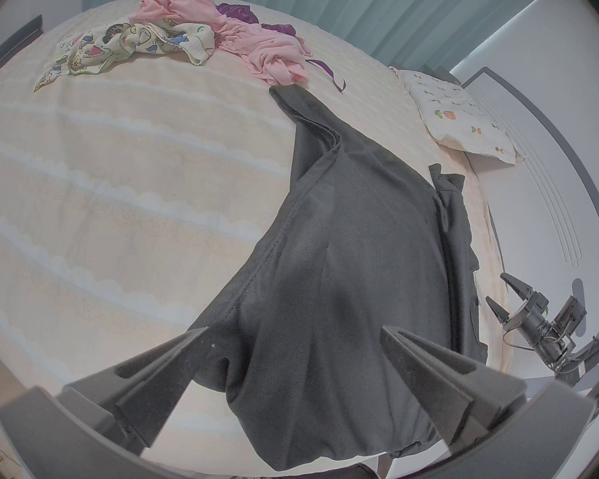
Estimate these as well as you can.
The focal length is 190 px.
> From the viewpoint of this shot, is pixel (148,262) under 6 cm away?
No
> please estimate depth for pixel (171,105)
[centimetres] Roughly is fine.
I'd say 16 cm.
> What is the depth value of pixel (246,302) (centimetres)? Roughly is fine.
Close to 13 cm.
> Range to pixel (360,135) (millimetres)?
I'd estimate 266 mm.
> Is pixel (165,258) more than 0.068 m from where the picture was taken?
Yes
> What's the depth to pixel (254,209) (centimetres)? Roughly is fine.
Maybe 16 cm.
